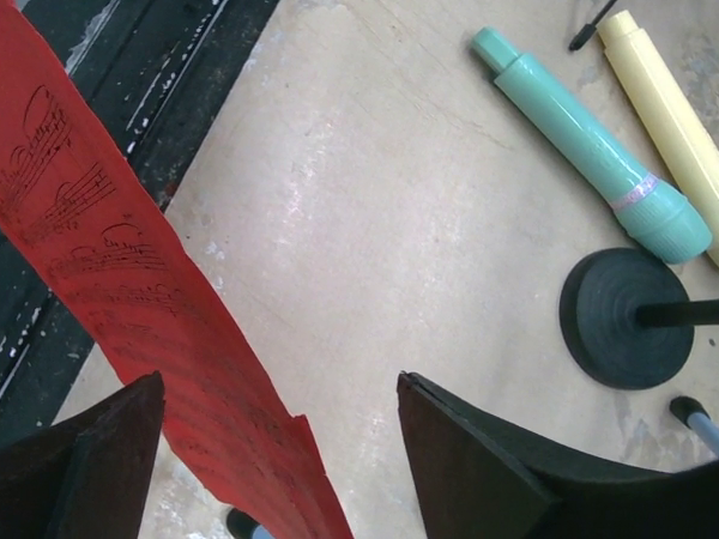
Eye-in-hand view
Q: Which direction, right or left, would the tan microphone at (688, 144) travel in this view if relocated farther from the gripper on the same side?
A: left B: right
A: B
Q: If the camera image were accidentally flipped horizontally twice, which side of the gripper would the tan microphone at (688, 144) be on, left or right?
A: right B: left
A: A
